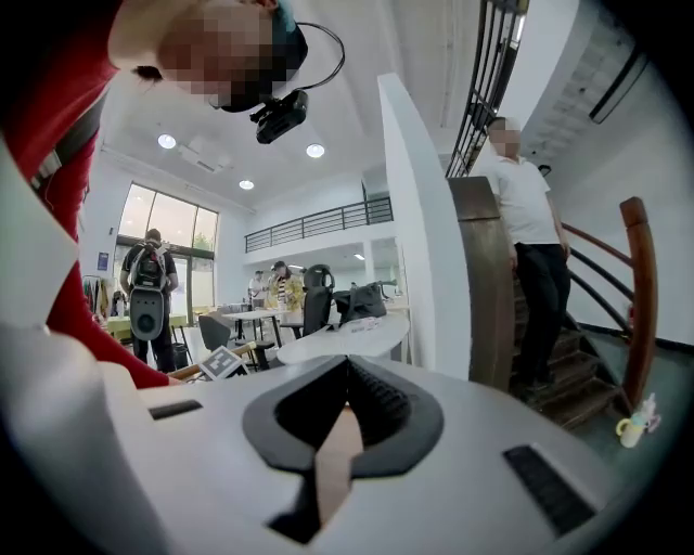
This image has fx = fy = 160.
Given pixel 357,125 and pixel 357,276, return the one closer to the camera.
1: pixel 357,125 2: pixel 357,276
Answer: 1: pixel 357,125
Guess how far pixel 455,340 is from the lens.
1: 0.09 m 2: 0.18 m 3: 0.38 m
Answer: 3: 0.38 m
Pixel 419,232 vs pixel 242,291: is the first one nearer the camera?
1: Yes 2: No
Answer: 1: Yes
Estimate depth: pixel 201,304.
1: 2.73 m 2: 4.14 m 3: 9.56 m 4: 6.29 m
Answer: 2: 4.14 m
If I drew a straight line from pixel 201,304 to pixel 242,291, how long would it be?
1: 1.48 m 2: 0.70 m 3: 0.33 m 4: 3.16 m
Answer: 1: 1.48 m
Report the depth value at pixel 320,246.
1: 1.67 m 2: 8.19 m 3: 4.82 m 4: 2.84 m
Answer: 3: 4.82 m
